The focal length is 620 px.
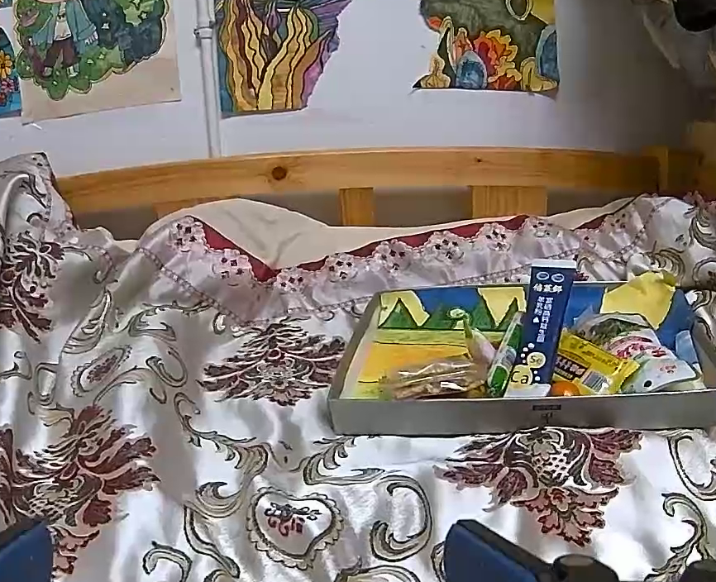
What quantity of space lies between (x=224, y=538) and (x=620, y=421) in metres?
0.326

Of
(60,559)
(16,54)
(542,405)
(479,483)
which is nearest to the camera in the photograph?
(60,559)

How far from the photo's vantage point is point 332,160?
85.8 cm

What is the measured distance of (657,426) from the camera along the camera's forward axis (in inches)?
18.22

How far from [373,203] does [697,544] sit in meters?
0.644

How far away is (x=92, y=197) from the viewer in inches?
32.73

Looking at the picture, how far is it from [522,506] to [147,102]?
2.530 ft

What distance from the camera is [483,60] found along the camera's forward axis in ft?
2.953

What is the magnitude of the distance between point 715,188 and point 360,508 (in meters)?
0.765

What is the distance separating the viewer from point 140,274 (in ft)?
2.214

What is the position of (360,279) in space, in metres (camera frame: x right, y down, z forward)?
(0.003, -0.015, 0.782)

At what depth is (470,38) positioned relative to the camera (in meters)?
0.888

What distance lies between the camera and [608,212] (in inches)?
33.21

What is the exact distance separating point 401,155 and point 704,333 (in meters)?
0.485

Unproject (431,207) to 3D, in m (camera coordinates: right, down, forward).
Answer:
(0.108, -0.121, 0.887)

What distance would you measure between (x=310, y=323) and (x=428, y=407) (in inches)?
10.72

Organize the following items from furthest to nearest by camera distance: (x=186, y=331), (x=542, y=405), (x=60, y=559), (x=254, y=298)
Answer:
(x=254, y=298), (x=186, y=331), (x=542, y=405), (x=60, y=559)

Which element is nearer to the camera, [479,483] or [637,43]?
[479,483]

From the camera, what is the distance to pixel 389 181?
2.863 feet

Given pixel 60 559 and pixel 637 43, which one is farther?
pixel 637 43

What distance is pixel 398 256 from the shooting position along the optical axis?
0.790m

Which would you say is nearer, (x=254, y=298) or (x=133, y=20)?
(x=254, y=298)

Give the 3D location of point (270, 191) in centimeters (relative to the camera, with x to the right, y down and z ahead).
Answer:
(-12.0, -14.2, 85.8)
